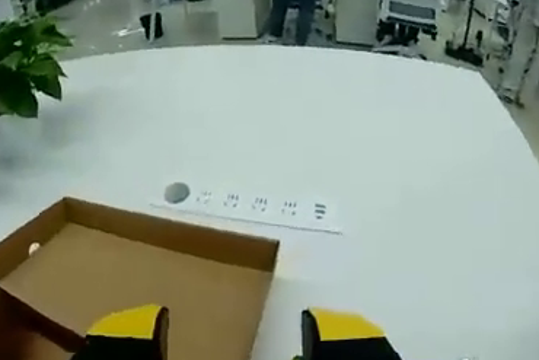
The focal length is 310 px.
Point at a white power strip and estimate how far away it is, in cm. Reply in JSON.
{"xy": [294, 213], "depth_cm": 40.8}
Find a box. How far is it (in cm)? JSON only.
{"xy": [83, 261], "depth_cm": 32.3}
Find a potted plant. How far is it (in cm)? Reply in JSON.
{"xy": [3, 64], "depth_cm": 43.9}
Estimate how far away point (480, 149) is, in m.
0.440
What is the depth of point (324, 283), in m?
0.329
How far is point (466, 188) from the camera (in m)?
0.385
